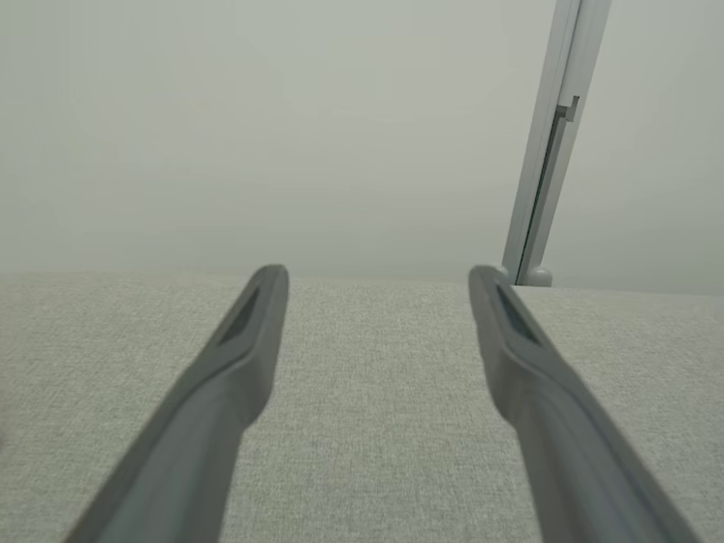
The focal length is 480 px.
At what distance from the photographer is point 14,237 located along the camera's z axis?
71.1 centimetres

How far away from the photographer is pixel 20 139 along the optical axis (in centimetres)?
64.1

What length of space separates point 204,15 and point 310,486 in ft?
1.819

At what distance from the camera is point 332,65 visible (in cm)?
58.7

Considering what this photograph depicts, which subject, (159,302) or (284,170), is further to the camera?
(284,170)

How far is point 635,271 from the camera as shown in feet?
2.369

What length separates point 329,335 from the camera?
34.2 cm

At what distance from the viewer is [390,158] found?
64.2 centimetres

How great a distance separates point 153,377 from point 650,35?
668mm

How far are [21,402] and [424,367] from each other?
0.234 m

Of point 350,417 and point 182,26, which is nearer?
point 350,417

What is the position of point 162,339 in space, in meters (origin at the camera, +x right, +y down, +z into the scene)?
(-0.135, 0.046, 0.332)

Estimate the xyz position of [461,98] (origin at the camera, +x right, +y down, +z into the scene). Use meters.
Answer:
(0.131, -0.227, 0.602)

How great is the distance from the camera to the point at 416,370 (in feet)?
1.002

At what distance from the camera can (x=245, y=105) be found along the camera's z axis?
613 millimetres

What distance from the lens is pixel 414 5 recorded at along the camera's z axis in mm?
552

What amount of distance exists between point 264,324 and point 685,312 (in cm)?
43.3

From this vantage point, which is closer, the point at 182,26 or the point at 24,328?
the point at 24,328

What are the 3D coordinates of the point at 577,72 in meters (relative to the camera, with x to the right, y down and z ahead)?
(0.281, -0.260, 0.585)

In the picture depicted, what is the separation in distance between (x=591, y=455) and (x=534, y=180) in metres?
0.652

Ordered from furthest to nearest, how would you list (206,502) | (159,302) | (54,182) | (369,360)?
(54,182), (159,302), (369,360), (206,502)

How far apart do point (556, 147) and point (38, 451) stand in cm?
64.3

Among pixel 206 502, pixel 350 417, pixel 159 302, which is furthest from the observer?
pixel 159 302
